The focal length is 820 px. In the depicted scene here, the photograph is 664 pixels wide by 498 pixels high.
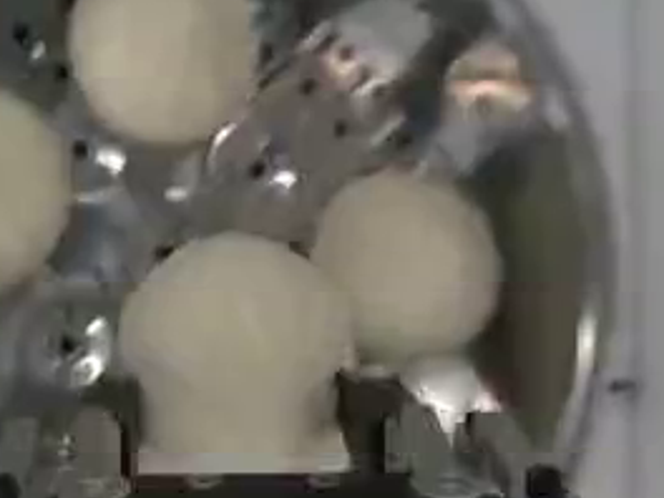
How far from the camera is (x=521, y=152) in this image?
319 millimetres

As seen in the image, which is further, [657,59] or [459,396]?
[657,59]

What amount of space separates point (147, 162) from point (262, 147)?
0.159ft

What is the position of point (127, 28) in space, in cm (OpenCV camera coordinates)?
(-7.2, -7.7, 27.6)

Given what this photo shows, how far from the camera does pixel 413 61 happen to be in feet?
1.152

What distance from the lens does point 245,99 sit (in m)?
0.306

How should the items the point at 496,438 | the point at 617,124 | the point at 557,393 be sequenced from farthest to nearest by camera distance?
the point at 617,124 → the point at 557,393 → the point at 496,438

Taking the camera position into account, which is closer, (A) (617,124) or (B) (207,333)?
(B) (207,333)

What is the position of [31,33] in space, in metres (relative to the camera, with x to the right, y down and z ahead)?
(-0.117, -0.084, 0.303)

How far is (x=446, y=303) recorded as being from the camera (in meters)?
0.308

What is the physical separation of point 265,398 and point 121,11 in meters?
0.157

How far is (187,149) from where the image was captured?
1.048ft

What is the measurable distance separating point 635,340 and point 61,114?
416mm

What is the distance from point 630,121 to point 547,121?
324mm

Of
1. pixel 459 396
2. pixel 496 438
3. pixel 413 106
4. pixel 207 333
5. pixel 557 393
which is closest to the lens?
pixel 496 438

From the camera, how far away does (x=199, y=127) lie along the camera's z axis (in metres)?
0.297

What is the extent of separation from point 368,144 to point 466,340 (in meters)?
0.090

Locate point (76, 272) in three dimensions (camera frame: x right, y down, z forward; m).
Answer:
(-0.096, 0.009, 0.297)

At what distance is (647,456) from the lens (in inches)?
22.00

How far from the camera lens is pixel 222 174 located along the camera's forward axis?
325mm

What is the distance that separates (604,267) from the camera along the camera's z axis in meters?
0.300

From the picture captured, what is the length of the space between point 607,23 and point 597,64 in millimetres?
34

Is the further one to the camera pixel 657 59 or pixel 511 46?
pixel 657 59
